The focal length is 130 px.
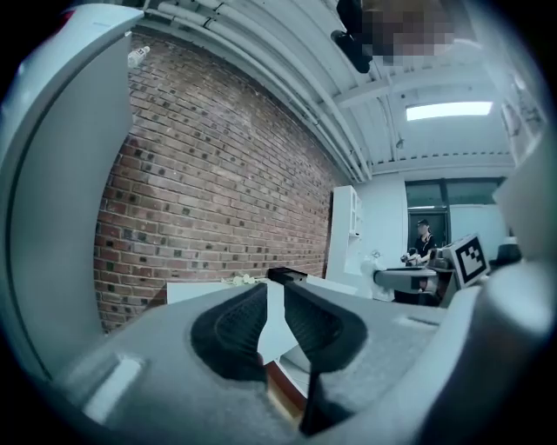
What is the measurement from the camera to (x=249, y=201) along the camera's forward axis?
36.58 inches

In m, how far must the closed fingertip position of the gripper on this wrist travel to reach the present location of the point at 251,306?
0.04

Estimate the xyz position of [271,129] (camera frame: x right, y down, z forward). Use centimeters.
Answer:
(-5.9, -83.7, 107.8)

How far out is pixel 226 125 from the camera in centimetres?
77.9

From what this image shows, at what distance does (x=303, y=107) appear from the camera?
118.1 cm

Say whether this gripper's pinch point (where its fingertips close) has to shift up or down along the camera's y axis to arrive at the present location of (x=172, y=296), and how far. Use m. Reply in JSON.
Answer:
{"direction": "down", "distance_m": 0.298}

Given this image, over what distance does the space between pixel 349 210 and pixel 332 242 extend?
493mm

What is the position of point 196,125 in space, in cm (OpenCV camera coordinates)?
(-51.4, -59.3, 63.7)

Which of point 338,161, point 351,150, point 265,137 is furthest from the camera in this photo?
point 338,161

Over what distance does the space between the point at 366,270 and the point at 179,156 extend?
3.052 feet

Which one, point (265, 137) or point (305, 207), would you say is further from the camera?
point (305, 207)

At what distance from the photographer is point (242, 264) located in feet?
2.90

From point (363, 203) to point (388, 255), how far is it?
122.5 centimetres

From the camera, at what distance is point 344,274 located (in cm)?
147.5

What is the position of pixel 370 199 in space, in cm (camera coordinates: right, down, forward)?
(202.5, -44.7, 252.6)

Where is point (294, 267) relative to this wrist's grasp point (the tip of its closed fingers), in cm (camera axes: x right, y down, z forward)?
(15.9, 43.6, 118.1)

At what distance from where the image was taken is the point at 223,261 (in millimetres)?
788

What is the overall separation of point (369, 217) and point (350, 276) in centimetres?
168.4

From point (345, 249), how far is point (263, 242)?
44.44 inches

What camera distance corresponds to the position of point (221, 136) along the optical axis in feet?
2.49

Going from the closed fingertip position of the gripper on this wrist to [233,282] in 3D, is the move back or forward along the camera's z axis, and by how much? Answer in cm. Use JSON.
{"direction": "forward", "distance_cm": 62.3}

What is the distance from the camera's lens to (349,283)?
1.39m

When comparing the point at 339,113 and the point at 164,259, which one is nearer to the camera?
the point at 164,259

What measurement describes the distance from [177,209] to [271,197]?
0.68 metres

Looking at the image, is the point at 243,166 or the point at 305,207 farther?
the point at 305,207

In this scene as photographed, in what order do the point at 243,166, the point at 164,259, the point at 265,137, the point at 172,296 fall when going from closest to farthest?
the point at 172,296 < the point at 164,259 < the point at 243,166 < the point at 265,137

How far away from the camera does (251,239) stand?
93.9 cm
